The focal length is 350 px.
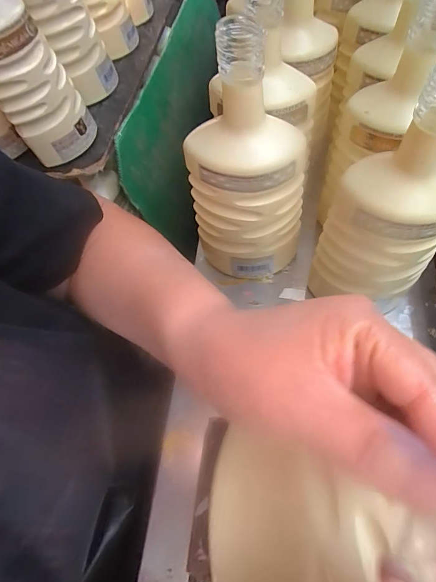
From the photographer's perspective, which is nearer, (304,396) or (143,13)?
(304,396)

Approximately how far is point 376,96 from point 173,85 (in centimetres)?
45.7

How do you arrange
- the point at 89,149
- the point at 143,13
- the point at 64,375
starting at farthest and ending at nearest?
1. the point at 143,13
2. the point at 89,149
3. the point at 64,375

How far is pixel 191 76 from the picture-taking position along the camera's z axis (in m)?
0.650

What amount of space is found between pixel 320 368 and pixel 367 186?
157 millimetres

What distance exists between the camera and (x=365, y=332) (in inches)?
5.44

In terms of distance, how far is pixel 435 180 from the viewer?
0.216 m

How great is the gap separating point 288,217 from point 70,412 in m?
0.228

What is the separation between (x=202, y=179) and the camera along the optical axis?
0.285 metres

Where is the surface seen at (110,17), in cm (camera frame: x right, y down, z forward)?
(-16.2, -42.5, 52.9)

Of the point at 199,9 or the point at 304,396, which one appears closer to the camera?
the point at 304,396

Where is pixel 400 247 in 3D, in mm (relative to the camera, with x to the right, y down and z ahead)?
(144, -35, 255)

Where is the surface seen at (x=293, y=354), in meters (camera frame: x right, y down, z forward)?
(0.032, 0.024, 0.144)

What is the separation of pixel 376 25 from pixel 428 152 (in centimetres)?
24.5

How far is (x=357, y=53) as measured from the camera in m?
0.314

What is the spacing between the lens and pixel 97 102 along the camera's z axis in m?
0.553

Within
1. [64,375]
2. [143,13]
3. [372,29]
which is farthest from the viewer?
[143,13]

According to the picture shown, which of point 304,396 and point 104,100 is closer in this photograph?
point 304,396

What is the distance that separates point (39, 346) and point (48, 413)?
4.1cm

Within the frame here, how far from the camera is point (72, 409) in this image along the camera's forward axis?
0.255 m

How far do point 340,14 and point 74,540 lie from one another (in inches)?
22.48

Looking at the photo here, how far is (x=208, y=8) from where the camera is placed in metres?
0.651

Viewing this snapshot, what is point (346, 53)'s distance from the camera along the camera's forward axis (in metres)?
0.375
